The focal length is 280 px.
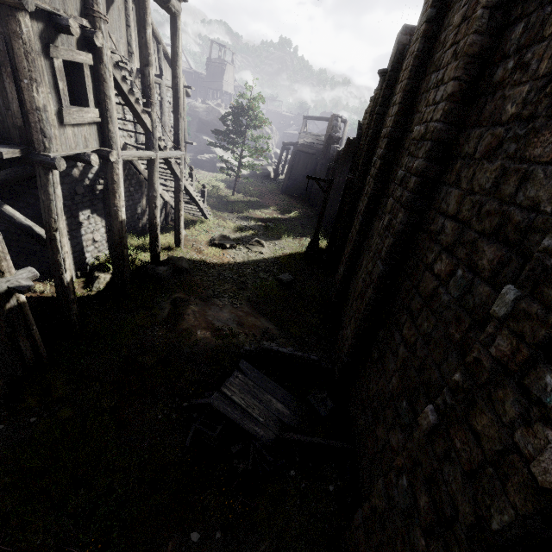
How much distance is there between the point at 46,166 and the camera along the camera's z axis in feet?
21.0

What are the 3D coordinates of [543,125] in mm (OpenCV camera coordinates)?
(3070, -1725, 3164)

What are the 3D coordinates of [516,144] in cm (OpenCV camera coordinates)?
(308, -169, 354)

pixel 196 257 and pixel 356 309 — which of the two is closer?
pixel 356 309

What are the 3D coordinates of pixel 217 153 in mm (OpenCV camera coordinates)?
(-7356, -15530, 34875)

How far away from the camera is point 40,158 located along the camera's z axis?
20.8 ft

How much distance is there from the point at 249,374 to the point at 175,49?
488 inches

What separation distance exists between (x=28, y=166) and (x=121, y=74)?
3.98 metres

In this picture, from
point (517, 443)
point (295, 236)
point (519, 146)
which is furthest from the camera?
point (295, 236)

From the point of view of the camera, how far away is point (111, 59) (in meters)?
7.71

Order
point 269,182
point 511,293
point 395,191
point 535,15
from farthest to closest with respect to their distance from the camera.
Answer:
point 269,182 > point 395,191 > point 535,15 > point 511,293

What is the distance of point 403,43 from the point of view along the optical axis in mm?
11836

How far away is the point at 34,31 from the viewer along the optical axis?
575 cm

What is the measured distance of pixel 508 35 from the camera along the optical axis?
14.0 feet

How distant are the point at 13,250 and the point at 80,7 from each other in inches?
323

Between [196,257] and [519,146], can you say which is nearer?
[519,146]

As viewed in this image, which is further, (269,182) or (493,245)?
(269,182)

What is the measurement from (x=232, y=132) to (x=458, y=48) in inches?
741

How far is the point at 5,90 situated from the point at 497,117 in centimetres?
938

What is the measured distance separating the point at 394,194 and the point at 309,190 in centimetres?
2507

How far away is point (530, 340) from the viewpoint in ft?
7.37

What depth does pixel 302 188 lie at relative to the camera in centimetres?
3080

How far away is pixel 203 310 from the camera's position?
10625 mm
